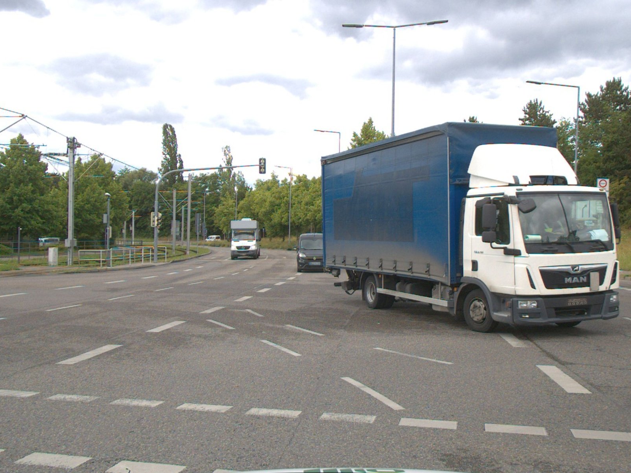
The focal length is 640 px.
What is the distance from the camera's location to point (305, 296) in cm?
1890

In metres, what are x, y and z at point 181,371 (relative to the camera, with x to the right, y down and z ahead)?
(-1.62, 1.55, 7.70)

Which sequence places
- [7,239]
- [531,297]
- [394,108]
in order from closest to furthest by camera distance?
[531,297]
[394,108]
[7,239]

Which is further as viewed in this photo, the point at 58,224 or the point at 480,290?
the point at 58,224

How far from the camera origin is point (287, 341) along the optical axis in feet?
32.8

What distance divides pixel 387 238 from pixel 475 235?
11.6 ft

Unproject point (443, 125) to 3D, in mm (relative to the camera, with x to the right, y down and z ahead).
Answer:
(2492, -2059, 12381)

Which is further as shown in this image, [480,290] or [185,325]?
[185,325]

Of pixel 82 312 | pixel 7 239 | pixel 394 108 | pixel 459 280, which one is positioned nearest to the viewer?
pixel 459 280

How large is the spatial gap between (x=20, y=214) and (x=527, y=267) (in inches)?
2251

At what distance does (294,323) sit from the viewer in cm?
1241

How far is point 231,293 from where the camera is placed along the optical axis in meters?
19.6

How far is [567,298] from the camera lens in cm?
1089

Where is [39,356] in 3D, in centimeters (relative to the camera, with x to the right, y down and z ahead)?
(-379, 158, 878)

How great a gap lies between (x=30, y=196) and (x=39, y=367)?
5685 cm

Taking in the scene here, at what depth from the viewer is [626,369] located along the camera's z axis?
7.80 meters

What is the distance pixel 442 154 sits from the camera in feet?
39.7

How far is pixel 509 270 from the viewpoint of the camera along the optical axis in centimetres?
1055

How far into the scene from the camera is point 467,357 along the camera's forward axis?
28.6 ft

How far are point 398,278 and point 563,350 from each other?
20.2 feet

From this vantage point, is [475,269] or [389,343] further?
[475,269]

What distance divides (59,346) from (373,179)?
24.8 feet

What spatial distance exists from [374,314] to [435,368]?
6.02m
